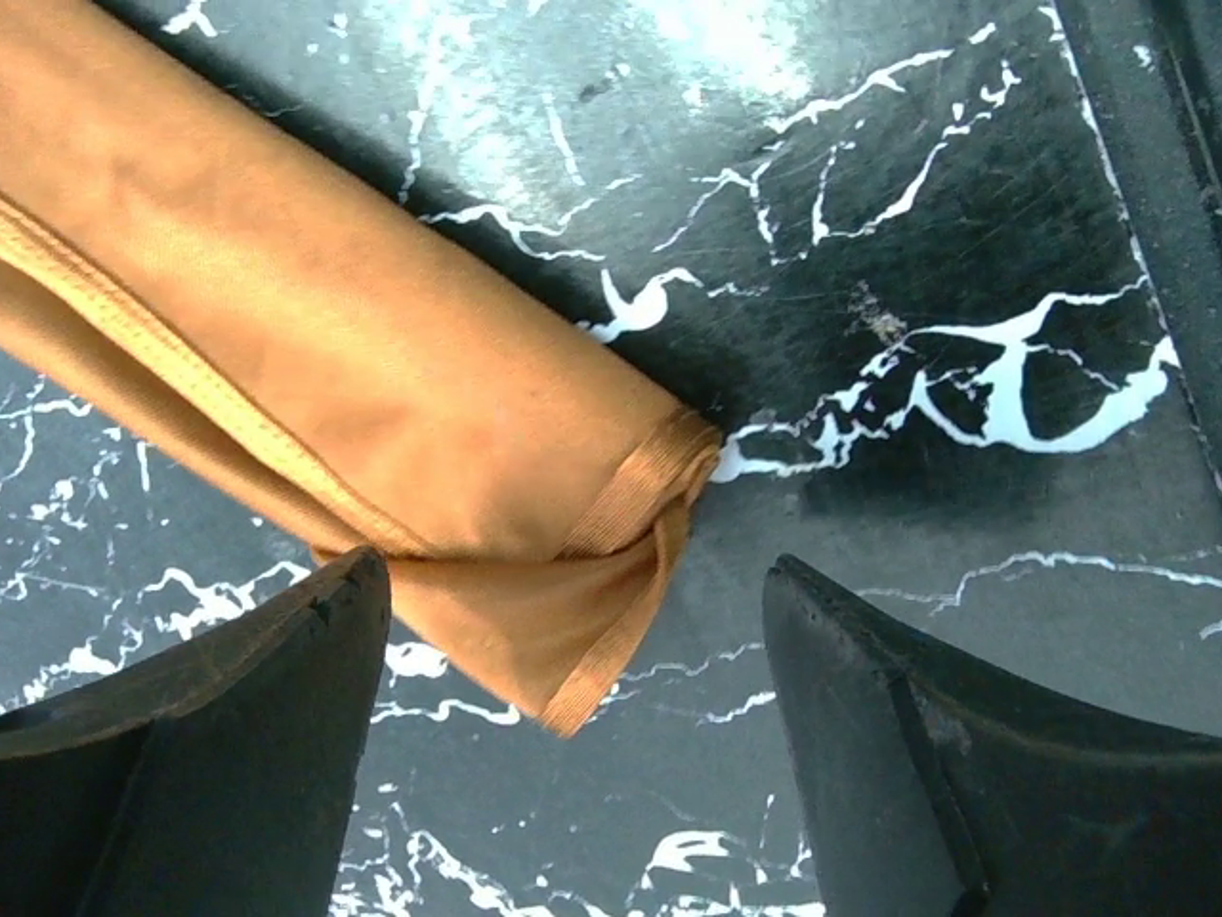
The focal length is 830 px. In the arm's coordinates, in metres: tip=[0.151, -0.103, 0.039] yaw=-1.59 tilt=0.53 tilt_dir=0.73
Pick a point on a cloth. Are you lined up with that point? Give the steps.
Cloth: at (31, 167)
Where the gripper would land: (588, 542)
Offset right in the image ~ -0.139 m
Offset up in the image ~ 0.058 m
Image right, in the arm's axes = (cos(yaw), sin(yaw)) = (cos(-1.59), sin(-1.59)) = (-0.019, -1.000)
Image up, in the arm's axes = (-sin(yaw), cos(yaw)) = (1.000, -0.019)
Move = offset right * image right + offset up * image up = -0.139 * (-0.019, -1.000) + 0.058 * (1.000, -0.019) = (0.061, 0.138) m
New position = tip + move = (0.151, -0.103) + (0.061, 0.138) = (0.212, 0.035) m
Distance to move = sqrt(0.061**2 + 0.138**2) = 0.151 m
Lined up (within 0.02 m)? 0.151 >= 0.02, so no
